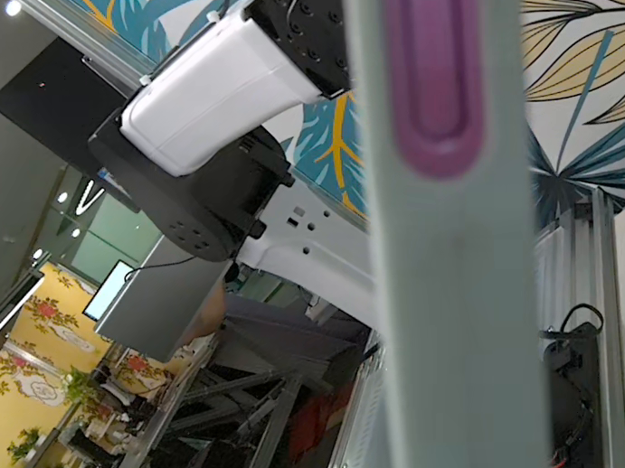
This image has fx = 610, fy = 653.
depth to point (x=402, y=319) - 1.9 in
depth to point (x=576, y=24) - 24.2 in
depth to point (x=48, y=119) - 37.1 in
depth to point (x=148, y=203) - 18.1 in
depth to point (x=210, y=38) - 14.3 in
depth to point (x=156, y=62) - 33.7 in
